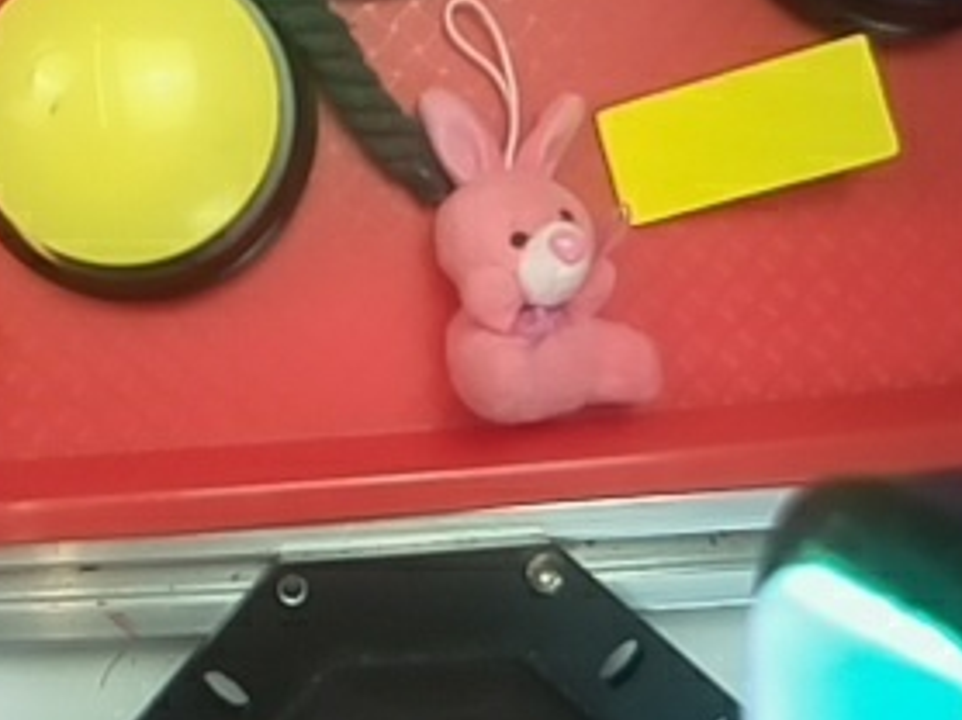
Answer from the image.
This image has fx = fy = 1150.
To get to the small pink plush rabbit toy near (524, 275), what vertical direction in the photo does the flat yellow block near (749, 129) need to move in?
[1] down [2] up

[1]

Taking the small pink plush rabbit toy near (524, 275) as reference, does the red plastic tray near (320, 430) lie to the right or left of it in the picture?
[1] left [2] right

[1]

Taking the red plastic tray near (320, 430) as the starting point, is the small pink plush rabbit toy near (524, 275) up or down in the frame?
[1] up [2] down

[1]

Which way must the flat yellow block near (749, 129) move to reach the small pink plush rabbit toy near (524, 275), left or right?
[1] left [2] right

[1]

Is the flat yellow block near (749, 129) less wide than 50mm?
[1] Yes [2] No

[1]

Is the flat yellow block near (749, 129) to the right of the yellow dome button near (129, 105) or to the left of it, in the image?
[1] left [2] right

[2]

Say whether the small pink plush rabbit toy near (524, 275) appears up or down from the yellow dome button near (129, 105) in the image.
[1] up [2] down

[2]

